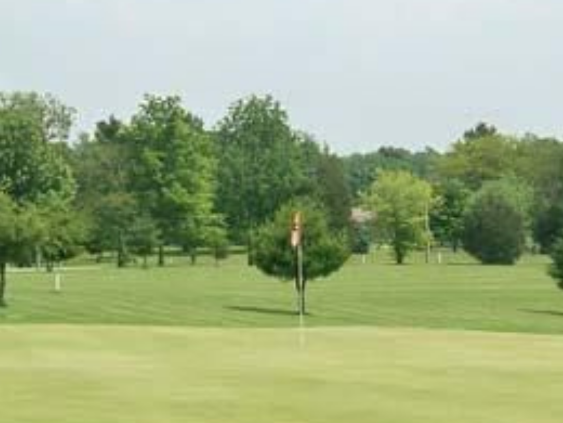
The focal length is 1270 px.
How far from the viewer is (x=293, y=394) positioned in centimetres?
2453

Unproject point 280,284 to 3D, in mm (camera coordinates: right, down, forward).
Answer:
(-71, 4544, 79785)

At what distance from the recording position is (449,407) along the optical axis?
2301cm

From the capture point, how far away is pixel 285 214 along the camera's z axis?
60714 millimetres

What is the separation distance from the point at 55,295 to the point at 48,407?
41483 mm

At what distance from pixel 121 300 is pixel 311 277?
30.5ft

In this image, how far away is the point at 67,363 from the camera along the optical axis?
3008cm

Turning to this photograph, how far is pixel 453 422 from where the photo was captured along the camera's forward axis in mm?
20986

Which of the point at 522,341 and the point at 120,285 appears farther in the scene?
the point at 120,285

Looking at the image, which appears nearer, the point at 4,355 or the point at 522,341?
the point at 4,355

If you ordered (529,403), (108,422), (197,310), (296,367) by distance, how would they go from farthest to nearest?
1. (197,310)
2. (296,367)
3. (529,403)
4. (108,422)

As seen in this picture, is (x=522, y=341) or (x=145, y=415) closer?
(x=145, y=415)

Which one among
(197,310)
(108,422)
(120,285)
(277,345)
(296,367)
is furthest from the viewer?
(120,285)

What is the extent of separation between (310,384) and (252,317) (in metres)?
30.7

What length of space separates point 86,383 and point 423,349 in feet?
47.2

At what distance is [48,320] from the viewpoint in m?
51.2

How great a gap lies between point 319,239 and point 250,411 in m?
38.2

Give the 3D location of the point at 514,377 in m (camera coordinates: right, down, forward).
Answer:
(5.32, 3.78, 29.19)

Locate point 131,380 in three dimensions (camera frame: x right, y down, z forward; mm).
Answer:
(-3162, 3558, 26714)

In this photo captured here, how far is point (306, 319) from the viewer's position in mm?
57795

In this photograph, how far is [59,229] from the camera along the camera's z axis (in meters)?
59.7

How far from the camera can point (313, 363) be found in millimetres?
31918

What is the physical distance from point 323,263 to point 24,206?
575 inches
